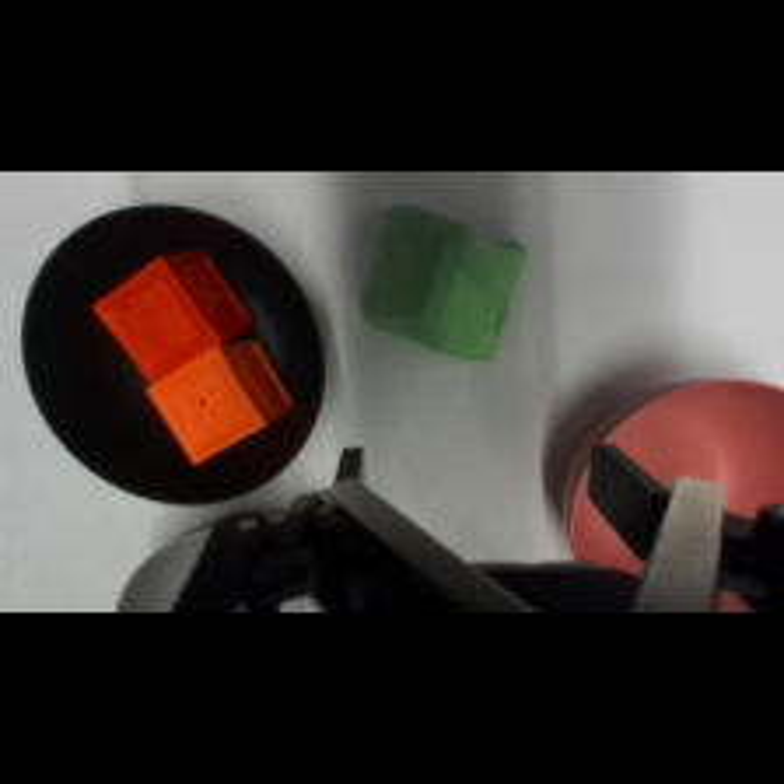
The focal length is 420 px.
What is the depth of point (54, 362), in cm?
25.2
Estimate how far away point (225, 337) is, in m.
0.249
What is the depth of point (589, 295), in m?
0.293
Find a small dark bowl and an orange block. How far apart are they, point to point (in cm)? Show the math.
Small dark bowl: pixel (82, 383), depth ≈ 26.6 cm
Orange block: pixel (176, 309), depth ≈ 24.0 cm
Gap in the image plane ≈ 8.4 cm
Depth gap = 26.6 - 24.0 = 2.6 cm
Total distance = sqrt(gap in the image plane^2 + depth gap^2) = sqrt(8.4^2 + 2.6^2) = 8.8 cm
